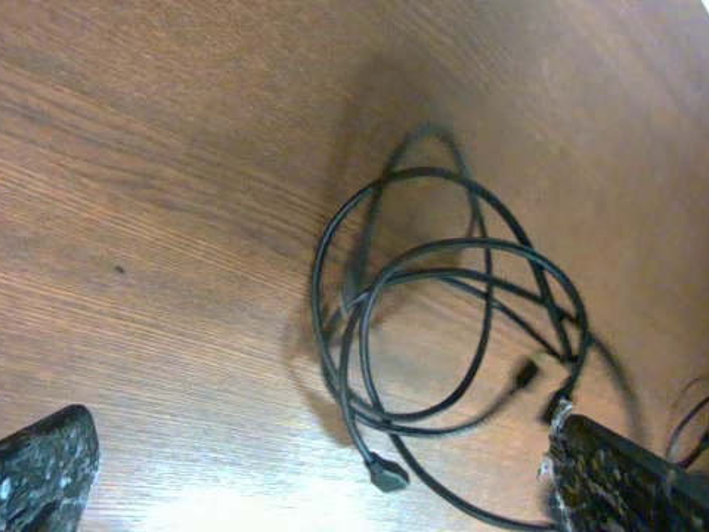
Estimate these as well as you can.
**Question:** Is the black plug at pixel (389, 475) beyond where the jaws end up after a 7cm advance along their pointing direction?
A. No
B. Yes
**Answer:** B. Yes

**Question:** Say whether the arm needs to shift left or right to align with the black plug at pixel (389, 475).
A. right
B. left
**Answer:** A. right

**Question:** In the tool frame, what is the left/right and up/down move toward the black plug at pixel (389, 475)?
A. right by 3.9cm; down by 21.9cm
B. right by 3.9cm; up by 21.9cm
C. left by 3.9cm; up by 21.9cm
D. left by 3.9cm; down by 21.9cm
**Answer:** A. right by 3.9cm; down by 21.9cm

